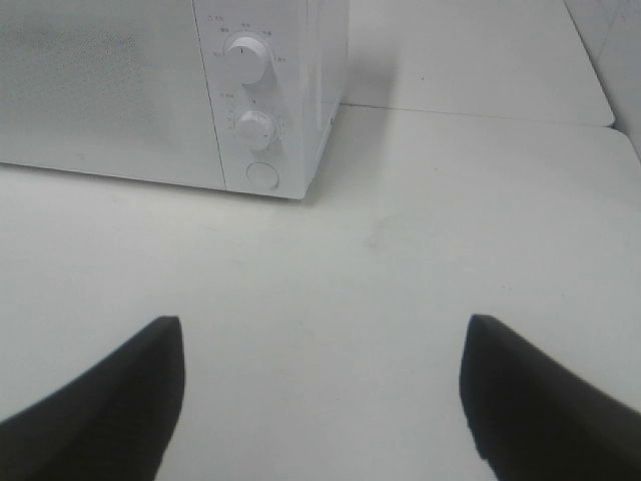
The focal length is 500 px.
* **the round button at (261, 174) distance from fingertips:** 17.5 in
